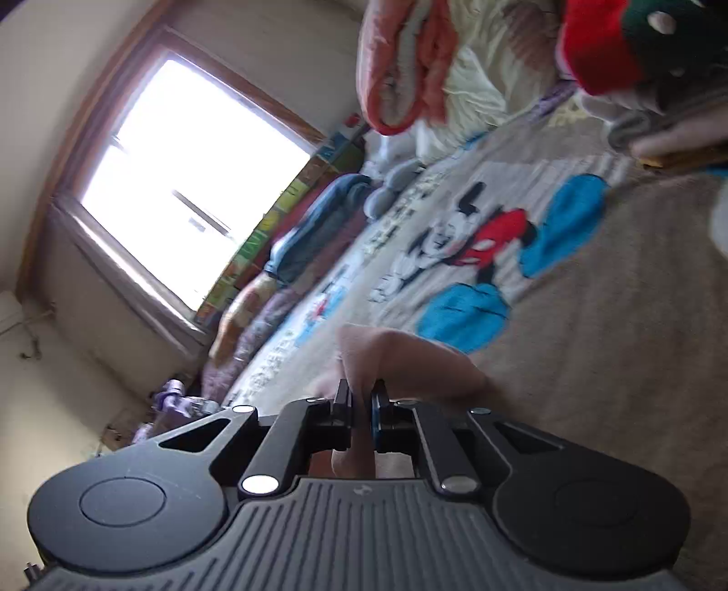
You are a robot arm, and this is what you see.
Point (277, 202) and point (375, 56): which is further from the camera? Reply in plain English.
Point (277, 202) is farther.
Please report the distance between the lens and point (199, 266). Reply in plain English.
Estimated at 1.96 m.
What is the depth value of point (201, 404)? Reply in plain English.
I'd estimate 0.72 m.
